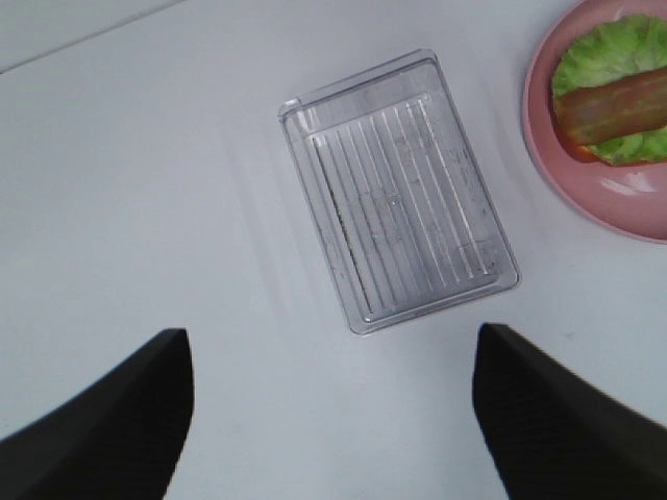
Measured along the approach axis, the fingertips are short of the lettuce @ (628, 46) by 12.4 inches.
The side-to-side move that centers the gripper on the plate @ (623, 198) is 9.2 inches to the right.
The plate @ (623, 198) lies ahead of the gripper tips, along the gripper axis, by 11.2 inches.
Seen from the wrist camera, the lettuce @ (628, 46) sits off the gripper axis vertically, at 2.4 inches up.
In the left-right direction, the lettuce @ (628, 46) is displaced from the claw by 9.1 inches to the right.
